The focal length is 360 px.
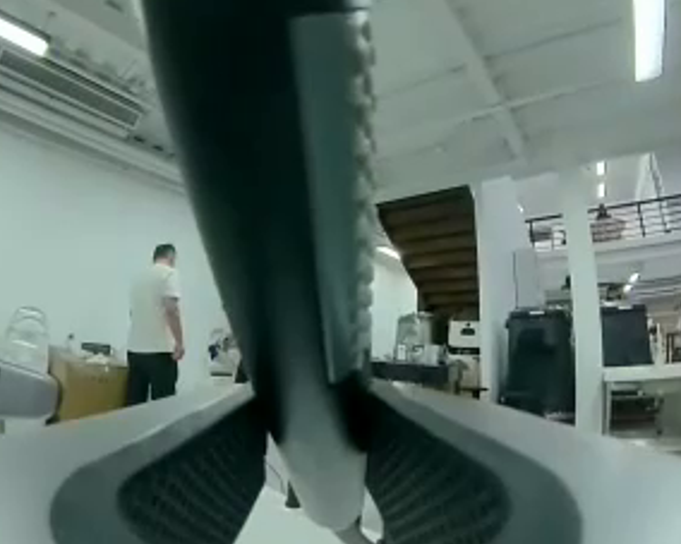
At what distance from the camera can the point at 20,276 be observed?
2.569 m

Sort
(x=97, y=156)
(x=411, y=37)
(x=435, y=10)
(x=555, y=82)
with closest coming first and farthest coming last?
(x=435, y=10) < (x=411, y=37) < (x=555, y=82) < (x=97, y=156)

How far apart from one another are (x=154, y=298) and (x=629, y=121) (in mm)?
4359

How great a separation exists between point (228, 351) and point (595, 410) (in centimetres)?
359.5

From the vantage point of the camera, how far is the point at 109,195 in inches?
127.18

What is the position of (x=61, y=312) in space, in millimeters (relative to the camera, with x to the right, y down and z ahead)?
(-2556, 466, 2858)

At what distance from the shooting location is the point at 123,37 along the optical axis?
1788 mm

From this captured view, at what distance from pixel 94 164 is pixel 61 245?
89.6 centimetres

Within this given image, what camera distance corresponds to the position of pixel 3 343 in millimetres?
2435

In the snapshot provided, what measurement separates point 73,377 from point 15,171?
6.391ft

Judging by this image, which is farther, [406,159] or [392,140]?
[406,159]

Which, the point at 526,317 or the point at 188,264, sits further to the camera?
the point at 188,264

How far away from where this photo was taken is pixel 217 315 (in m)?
4.261

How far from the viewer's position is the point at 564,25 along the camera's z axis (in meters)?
1.768

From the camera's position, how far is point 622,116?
8.664 ft

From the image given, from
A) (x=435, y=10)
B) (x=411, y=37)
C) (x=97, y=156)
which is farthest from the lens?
(x=97, y=156)

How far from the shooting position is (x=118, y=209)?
3.319 meters

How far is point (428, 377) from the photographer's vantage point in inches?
119.38

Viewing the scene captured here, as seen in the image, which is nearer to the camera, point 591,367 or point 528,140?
point 591,367

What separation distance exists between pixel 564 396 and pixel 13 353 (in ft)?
14.892

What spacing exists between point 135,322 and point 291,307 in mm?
3107

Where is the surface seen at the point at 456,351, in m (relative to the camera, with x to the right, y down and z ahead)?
(1.379, 0.961, 4.287)

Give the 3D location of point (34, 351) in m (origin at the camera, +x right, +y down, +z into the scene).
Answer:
(-2.447, 0.740, 2.414)
